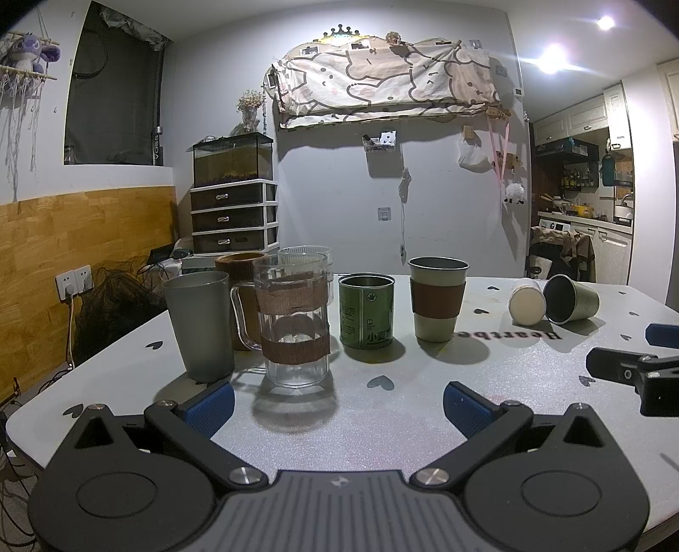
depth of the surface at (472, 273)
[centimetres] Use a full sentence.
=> The surface at (472, 273) sits 132.6 cm from the camera.
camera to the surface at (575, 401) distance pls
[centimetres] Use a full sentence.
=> The surface at (575, 401) is at a depth of 25.8 cm.
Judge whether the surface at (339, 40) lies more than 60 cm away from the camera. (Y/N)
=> Y.
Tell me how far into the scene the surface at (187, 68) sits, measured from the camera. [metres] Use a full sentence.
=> From the viewpoint of this photo, the surface at (187, 68) is 1.155 m away.
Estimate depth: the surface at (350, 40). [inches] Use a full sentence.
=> Measured from the camera, the surface at (350, 40) is 40.8 in away.
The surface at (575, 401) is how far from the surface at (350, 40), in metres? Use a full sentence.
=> Going straight from the surface at (350, 40) to the surface at (575, 401) covers 1.531 m.
